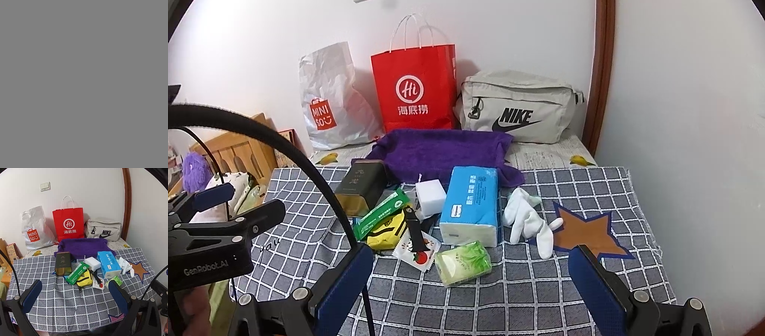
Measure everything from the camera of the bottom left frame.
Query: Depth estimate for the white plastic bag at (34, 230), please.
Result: Maybe 456 millimeters.
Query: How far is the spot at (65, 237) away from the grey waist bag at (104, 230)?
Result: About 333 millimeters, straight-line.
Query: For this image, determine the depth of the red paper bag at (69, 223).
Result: Roughly 576 millimeters.
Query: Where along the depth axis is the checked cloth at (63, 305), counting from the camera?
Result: 250 millimeters or so.
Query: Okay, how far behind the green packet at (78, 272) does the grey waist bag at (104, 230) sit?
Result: 269 millimeters, approximately.
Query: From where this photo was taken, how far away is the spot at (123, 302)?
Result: It's roughly 62 millimeters from the lens.
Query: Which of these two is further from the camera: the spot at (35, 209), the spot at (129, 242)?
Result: It's the spot at (129, 242).
